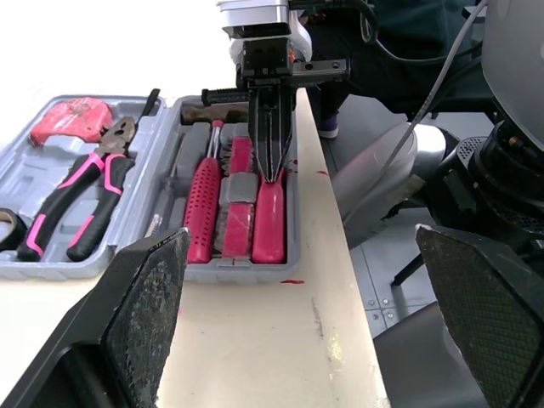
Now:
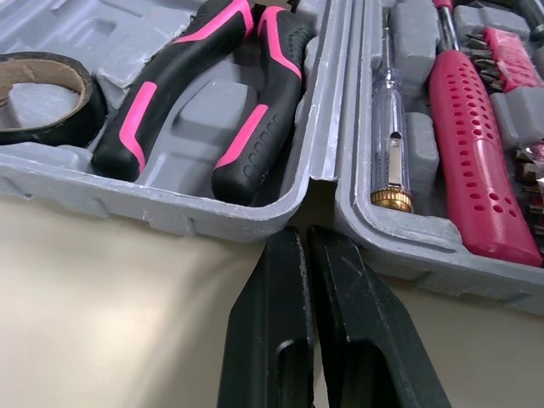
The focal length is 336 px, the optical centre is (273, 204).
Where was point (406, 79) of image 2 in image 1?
[184, 177]
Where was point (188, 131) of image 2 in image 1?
[67, 230]
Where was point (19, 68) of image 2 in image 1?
out of view
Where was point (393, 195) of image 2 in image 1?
hidden
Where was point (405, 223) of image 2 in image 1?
hidden
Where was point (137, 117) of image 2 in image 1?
[35, 233]
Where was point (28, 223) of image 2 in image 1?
out of view
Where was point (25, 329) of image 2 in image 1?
out of view
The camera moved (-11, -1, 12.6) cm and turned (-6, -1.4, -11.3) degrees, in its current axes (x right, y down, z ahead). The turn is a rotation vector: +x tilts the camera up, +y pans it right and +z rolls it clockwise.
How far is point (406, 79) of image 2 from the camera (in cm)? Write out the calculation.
Same point in image 1: (184, 177)
Lens distortion: small
Corrected for the turn = (184, 177) rotated by (6, 1.4, 11.3) degrees = (202, 125)
Disparity in x = 202 − 406 = -204 px
Pixels from centre = 202 − 273 = -71 px
Depth = (focal length × move right − pixels from centre × move ahead) ÷ disparity = (336 × (-11) − (-71) × 12.6) ÷ (-204) = (-3696 − (-894.6)) ÷ (-204) = -2801.4 ÷ (-204) = 13.7 cm
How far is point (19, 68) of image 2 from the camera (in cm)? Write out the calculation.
Same point in image 1: out of view, so can't triangulate
Depth by eye ≈ 10.8 cm
